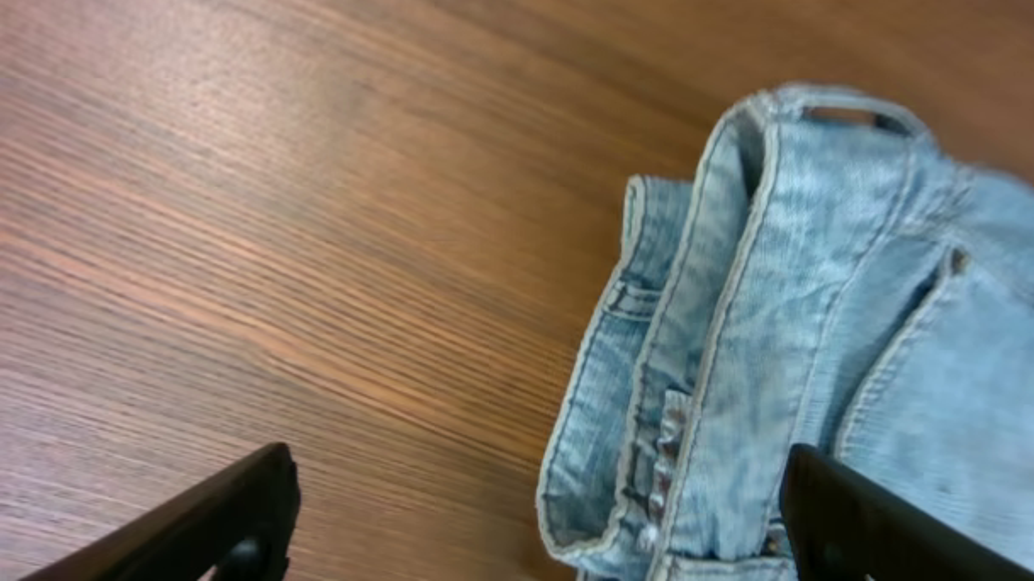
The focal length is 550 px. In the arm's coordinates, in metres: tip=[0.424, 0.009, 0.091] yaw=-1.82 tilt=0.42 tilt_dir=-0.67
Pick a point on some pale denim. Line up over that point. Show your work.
Pale denim: at (866, 332)
Where the gripper would land: (489, 348)
Error right in the picture ≈ 0.152 m
Error up in the picture ≈ 0.003 m
Picture right, in the arm's axes = (cos(yaw), sin(yaw)) = (cos(-1.82), sin(-1.82)) = (-0.247, -0.969)
Picture up, in the arm's axes = (-sin(yaw), cos(yaw)) = (0.969, -0.247)
Move = error right × picture right + error up × picture up = 0.152 × (-0.247, -0.969) + 0.003 × (0.969, -0.247) = (-0.035, -0.148) m
Target = tip + move = (0.424, 0.009) + (-0.035, -0.148) = (0.389, -0.139) m
Length of the move = √((-0.035)² + (-0.148)²) = 0.152 m
Lined up to begin with (within 0.02 m)? 0.152 ≥ 0.02, so no
